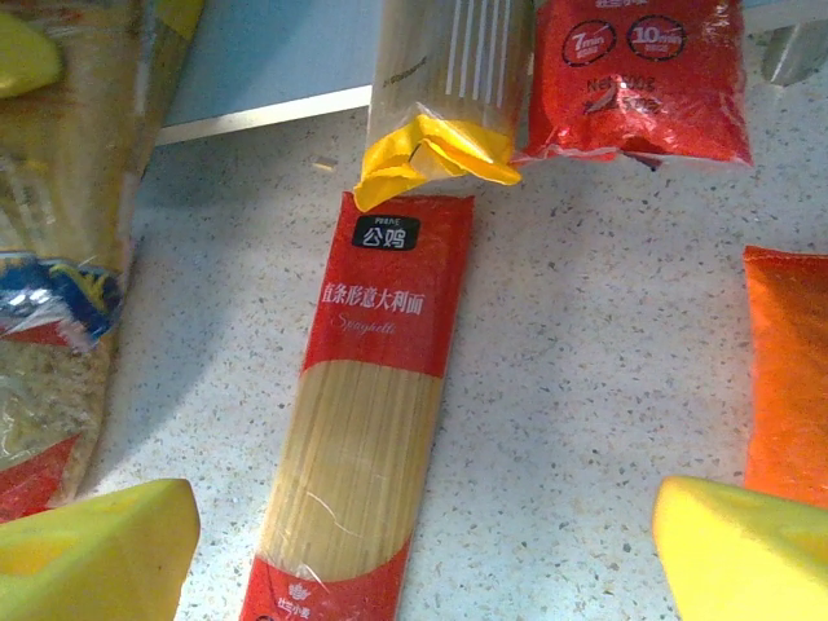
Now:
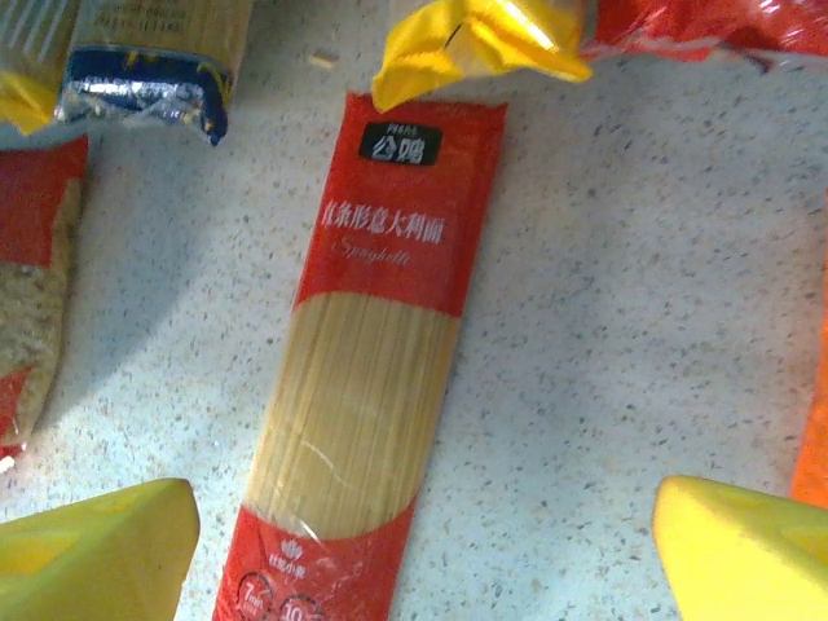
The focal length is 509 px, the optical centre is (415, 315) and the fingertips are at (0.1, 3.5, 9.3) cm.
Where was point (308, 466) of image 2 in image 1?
[312, 515]
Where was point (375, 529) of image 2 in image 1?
[372, 571]
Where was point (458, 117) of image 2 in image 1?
[433, 208]
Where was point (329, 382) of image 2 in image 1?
[330, 439]
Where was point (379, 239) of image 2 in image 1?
[370, 314]
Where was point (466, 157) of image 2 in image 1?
[441, 241]
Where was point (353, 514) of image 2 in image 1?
[352, 557]
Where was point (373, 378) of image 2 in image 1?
[367, 434]
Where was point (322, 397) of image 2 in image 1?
[324, 453]
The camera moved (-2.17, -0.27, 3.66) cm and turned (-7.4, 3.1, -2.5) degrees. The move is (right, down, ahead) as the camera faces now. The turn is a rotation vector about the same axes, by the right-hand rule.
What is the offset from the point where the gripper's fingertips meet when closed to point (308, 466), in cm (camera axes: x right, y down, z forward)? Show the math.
Same point in image 1: (312, 515)
Lens distortion: small
Without the rotation = (312, 515) rotated by (7.4, -3.1, 2.5) degrees = (281, 439)
Disparity in x = 281 - 308 = -27 px
Pixels from centre = 281 - 415 = -134 px
Depth = (focal length * move right - pixels from centre * move ahead) / disparity = (509 * (-2.17) - (-134) * 3.66) / (-27) = (-1104.53 - (-490.44)) / (-27) = -614.09 / (-27) = 22.7 cm
Right of the camera = (x - centre x) * depth / focal length = (308 - 415) * 22.7 / 509 = -4.8 cm
Down from the camera = (y - centre y) * depth / focal length = (466 - 315) * 22.7 / 509 = 6.7 cm
Offset = (right, down, depth) - fingertips = (-4.8, 6.7, 22.7) - (0.1, 3.5, 9.3) = (-4.9, 3.2, 13.4) cm
Between the fingers? no
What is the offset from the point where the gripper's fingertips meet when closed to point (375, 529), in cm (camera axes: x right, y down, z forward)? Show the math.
Same point in image 1: (372, 571)
Lens distortion: small
Without the rotation = (372, 571) rotated by (7.4, -3.1, 2.5) degrees = (338, 492)
Disparity in x = 338 - 375 = -37 px
Pixels from centre = 338 - 415 = -77 px
Depth = (focal length * move right - pixels from centre * move ahead) / disparity = (509 * (-2.17) - (-77) * 3.66) / (-37) = (-1104.53 - (-281.82)) / (-37) = -822.71 / (-37) = 22.2 cm
Right of the camera = (x - centre x) * depth / focal length = (375 - 415) * 22.2 / 509 = -1.7 cm
Down from the camera = (y - centre y) * depth / focal length = (529 - 315) * 22.2 / 509 = 9.3 cm
Offset = (right, down, depth) - fingertips = (-1.7, 9.3, 22.2) - (0.1, 3.5, 9.3) = (-1.8, 5.8, 12.9) cm
Between the fingers? no
